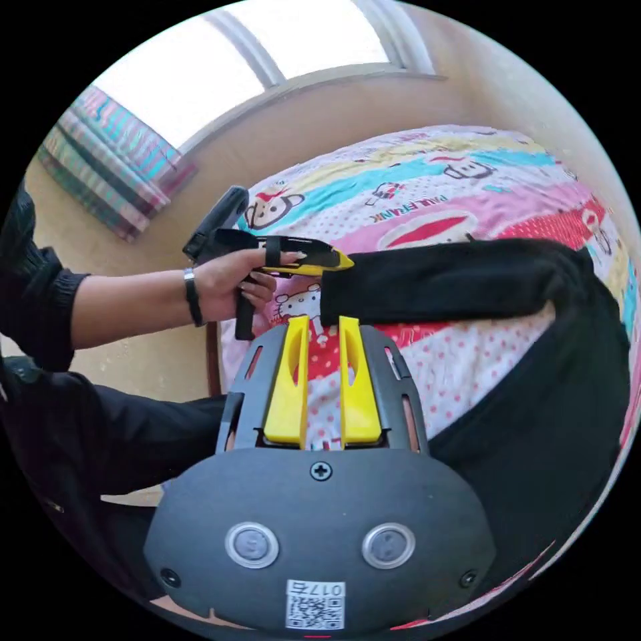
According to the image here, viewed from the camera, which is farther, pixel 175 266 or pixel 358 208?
pixel 175 266

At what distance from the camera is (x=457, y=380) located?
17.3cm

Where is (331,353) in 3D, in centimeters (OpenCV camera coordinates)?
(1.2, 3.5, 23.7)

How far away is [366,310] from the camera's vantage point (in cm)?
23.8

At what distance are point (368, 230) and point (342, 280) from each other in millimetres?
121

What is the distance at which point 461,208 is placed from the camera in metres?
0.25

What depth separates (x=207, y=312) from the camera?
0.689 feet

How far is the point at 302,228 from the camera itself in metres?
0.35

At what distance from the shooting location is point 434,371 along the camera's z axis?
0.18 meters

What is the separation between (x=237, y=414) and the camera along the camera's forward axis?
0.07m

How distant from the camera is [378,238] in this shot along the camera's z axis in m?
0.28

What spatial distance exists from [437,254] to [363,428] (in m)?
0.28

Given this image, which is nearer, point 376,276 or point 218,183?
point 376,276

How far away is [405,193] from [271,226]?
30.7 cm

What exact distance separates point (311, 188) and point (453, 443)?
22.62 inches

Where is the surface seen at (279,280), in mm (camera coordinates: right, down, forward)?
(-74, -80, 315)

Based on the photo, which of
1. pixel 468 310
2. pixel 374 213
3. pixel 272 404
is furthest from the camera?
pixel 374 213

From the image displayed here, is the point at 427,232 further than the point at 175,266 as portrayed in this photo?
No

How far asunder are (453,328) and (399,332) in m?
0.07

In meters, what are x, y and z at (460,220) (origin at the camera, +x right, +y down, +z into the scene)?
(0.246, -0.187, 0.243)

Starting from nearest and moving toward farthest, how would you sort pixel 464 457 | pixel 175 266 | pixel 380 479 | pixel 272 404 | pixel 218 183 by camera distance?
pixel 380 479, pixel 272 404, pixel 464 457, pixel 218 183, pixel 175 266

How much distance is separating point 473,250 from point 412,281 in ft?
0.40

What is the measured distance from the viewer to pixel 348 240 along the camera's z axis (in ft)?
1.00
